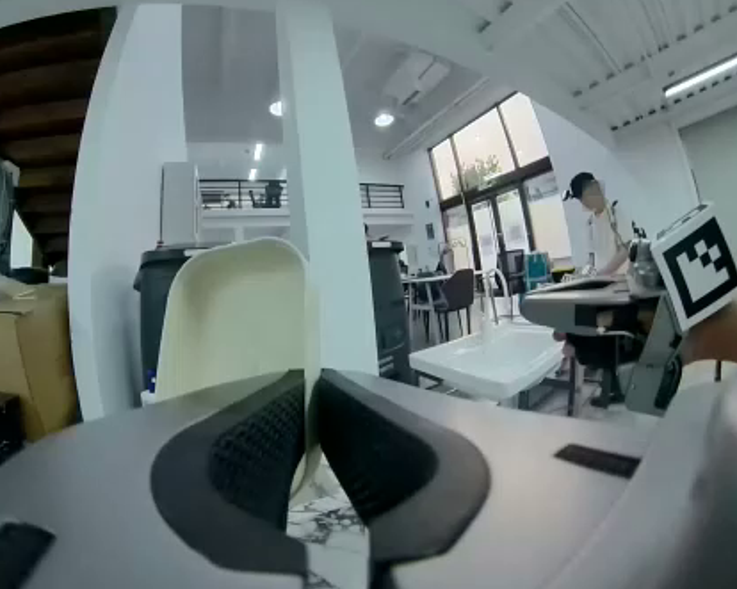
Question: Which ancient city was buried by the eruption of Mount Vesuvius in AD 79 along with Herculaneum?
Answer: Pompeii

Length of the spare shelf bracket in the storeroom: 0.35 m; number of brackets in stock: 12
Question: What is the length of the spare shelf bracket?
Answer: 0.35 m

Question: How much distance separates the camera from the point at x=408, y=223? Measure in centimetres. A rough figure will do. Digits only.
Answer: 638

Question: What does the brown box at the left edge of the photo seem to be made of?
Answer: It seems to be made of cardboard.

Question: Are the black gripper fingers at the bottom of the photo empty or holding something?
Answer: They are holding a thin, cream-coloured object by its edge.

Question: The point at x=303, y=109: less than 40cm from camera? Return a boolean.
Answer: false

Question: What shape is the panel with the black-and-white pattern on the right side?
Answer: Roughly square

